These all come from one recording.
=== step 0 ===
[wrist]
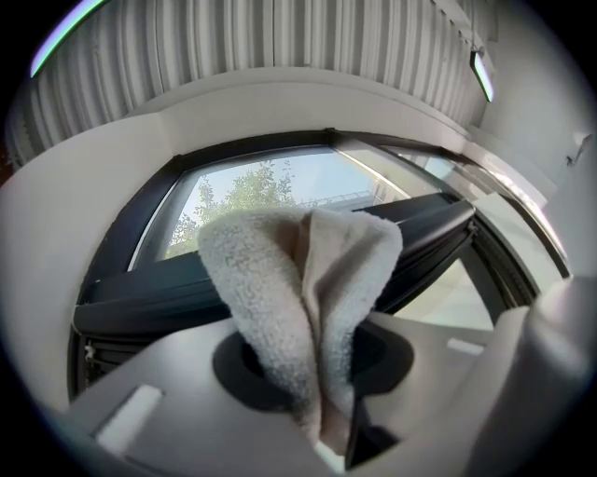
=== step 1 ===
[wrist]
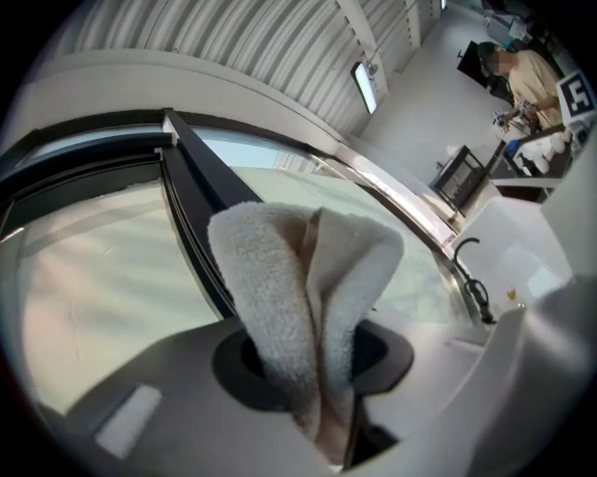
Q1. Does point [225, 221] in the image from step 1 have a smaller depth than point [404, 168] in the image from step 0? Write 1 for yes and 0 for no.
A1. 1

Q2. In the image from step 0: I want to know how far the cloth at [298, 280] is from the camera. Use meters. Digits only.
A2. 0.077

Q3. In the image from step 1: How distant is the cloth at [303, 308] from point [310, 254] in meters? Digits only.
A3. 0.027

